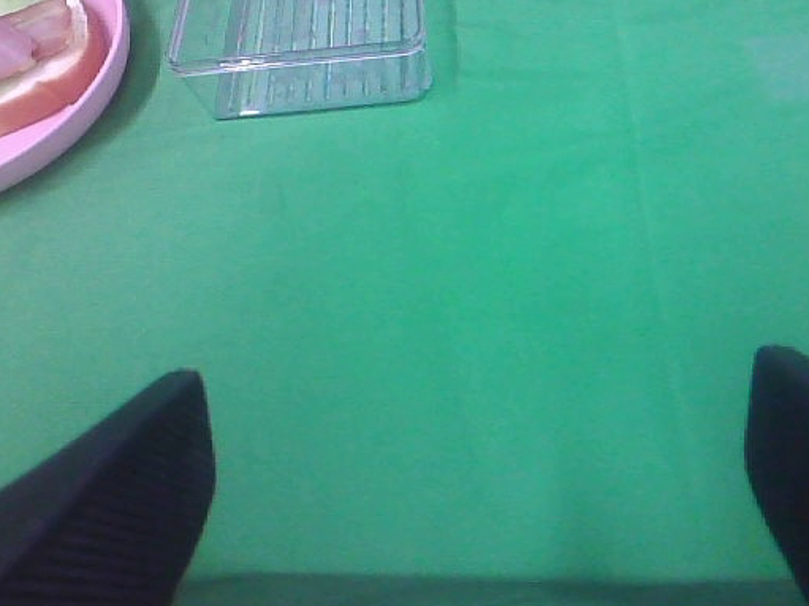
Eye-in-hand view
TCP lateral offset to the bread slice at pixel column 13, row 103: Left: 239mm
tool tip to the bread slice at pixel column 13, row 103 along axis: 330mm
